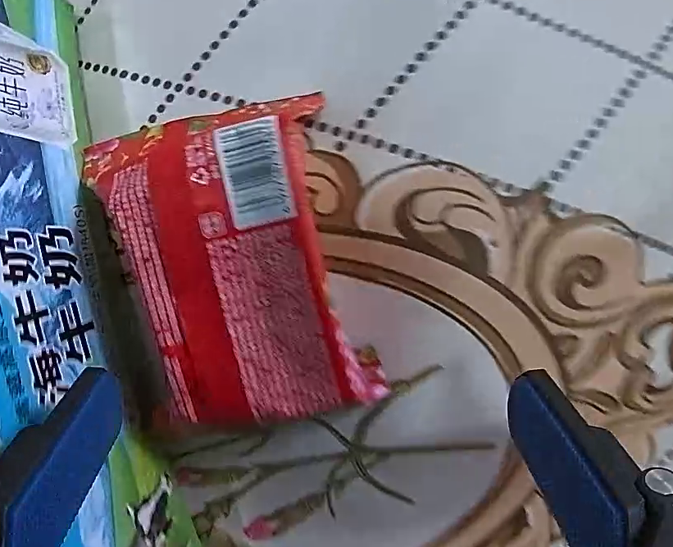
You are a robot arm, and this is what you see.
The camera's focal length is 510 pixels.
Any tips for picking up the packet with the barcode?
Grip it gently across its sides, since the soft wrapper could crush or tear if squeezed hard.
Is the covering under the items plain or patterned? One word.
Patterned
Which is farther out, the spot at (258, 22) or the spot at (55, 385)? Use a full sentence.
Of the spot at (258, 22) and the spot at (55, 385), the more remote from the camera is the spot at (258, 22).
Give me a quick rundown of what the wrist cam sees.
A red packet with a barcode lies back side up on a patterned cover, between two dark blue gripper fingers. A blue and green carton with Chinese text and a cow picture runs along the left edge. The cover has dotted lines, a brown scroll design and printed flower stems.
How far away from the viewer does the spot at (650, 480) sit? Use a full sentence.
The estimated depth of the spot at (650, 480) from the camera is 73 mm.
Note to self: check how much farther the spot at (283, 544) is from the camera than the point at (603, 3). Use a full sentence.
The spot at (283, 544) sits deeper in the scene than the point at (603, 3), by 50 mm.
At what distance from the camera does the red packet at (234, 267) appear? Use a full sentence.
The red packet at (234, 267) appears at a camera distance of 140 mm.
